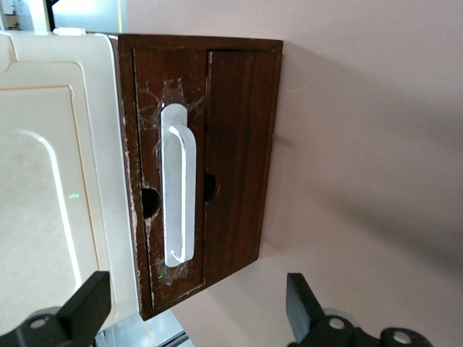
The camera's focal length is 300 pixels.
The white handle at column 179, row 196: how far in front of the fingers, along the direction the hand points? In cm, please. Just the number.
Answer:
17.7
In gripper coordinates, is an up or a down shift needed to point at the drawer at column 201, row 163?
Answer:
up
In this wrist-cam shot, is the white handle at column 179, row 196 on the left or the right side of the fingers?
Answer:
left
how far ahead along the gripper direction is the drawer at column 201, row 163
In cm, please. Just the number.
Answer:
20.4
